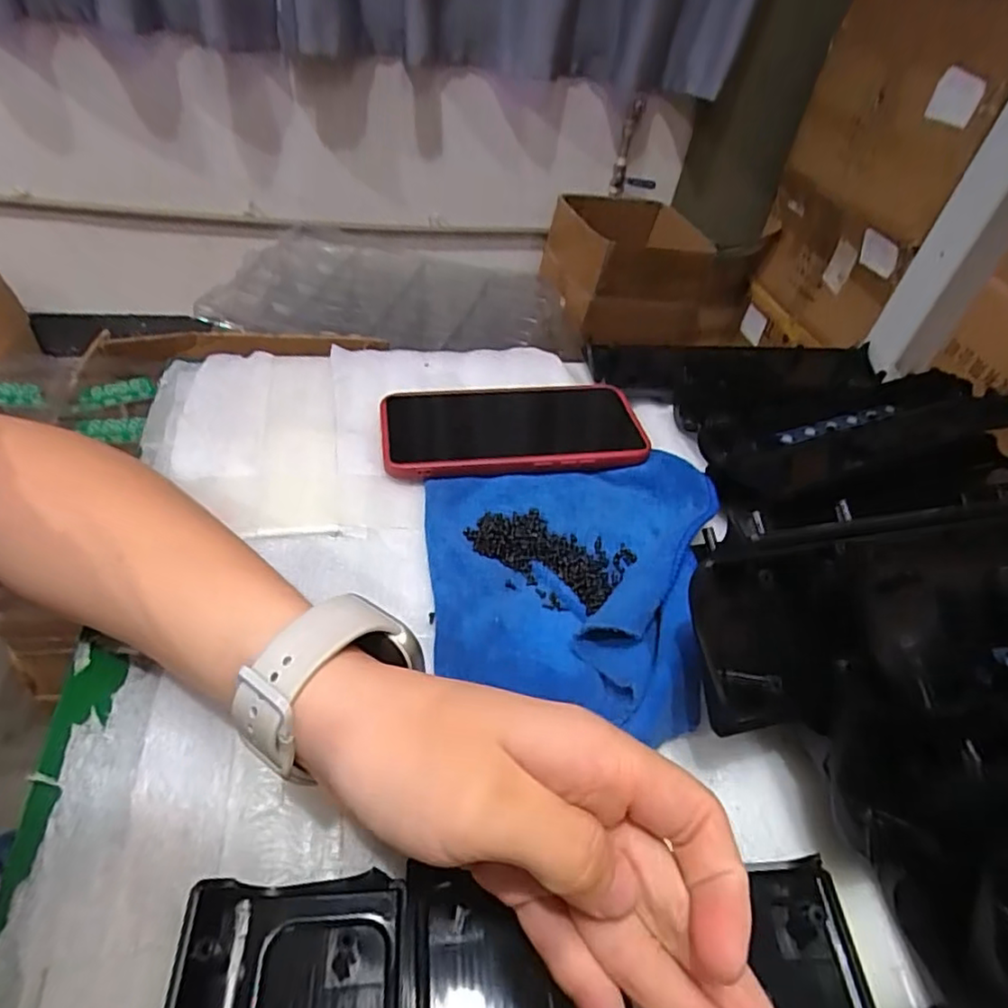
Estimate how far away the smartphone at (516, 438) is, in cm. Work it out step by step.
Edge pixels: (381, 439), (641, 424)
Actual size across the view ≈ 16.7 cm
Apparent size = √((641 - 381)² + (439 - 424)²) = 260 px
Focal length ≈ 630 px
Depth = focal length × actual size / apparent size = 630 × 16.7 / 260 = 40.5 cm
